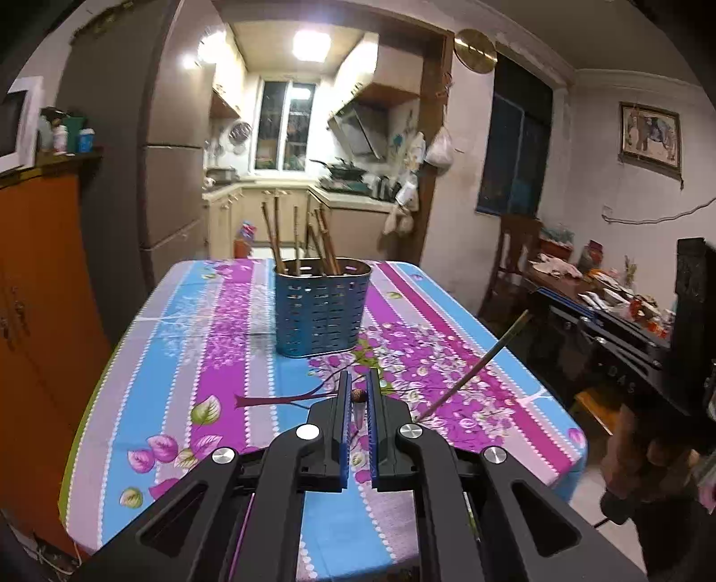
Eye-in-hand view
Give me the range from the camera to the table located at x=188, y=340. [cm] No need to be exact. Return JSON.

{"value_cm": 42}

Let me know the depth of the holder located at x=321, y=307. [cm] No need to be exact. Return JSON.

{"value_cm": 41}

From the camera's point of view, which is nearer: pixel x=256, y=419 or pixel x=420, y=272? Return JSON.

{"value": "pixel x=256, y=419"}

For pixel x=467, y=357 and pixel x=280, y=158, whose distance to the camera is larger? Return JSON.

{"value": "pixel x=280, y=158"}

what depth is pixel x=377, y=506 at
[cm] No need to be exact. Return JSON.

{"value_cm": 24}

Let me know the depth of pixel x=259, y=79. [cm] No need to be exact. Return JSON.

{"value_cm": 250}

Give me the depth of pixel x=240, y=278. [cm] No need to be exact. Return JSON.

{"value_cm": 66}

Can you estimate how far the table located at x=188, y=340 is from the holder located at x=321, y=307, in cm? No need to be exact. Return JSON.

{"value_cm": 25}

